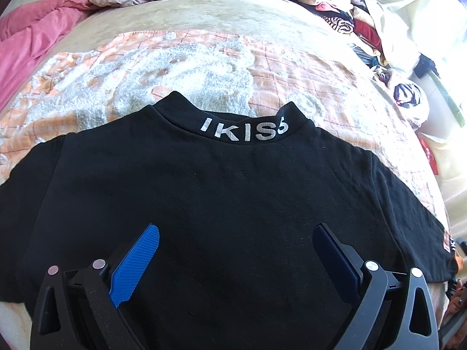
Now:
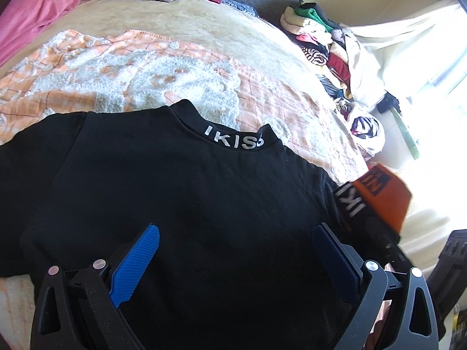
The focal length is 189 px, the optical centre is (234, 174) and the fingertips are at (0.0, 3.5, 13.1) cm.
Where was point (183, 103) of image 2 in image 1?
[171, 98]
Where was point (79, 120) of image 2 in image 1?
[58, 145]
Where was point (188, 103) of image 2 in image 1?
[178, 96]
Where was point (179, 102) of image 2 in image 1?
[167, 97]
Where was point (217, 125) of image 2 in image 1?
[220, 115]
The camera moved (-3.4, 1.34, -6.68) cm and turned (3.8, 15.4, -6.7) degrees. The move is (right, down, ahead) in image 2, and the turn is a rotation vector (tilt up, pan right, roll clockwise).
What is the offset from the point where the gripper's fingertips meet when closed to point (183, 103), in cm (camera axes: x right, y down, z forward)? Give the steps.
Match in image 1: (171, 98)
Lens distortion: large, but it mostly cancels out here
With the camera's turn undone = (171, 98) rotated by (-3.8, -15.4, 6.7) degrees = (121, 93)
Shift in x = 121 - 183 = -62 px
Pixels from centre = 121 - 234 = -113 px
Depth = (focal length × move right - pixels from centre × move ahead) / shift = (189 × (-3.4) - (-113) × (-6.68)) / (-62) = (-642.6 - 754.84) / (-62) = -1397.44 / (-62) = 22.5 cm
Right of the camera ≈ -6.5 cm
Down from the camera ≈ -9.1 cm
Offset = (right, down, depth) - fingertips = (-6.5, -9.1, 22.5) - (0.0, 3.5, 13.1) = (-6.5, -12.6, 9.4) cm
Between the fingers? no
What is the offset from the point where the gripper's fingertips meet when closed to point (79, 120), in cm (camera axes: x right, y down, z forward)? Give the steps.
Match in image 1: (58, 145)
Lens distortion: too large to triangulate
Estimated depth ≈ 14.3 cm
Right of the camera ≈ -16.4 cm
Down from the camera ≈ -5.8 cm
Offset = (right, down, depth) - fingertips = (-16.4, -5.8, 14.3) - (0.0, 3.5, 13.1) = (-16.4, -9.3, 1.2) cm
Between the fingers? no
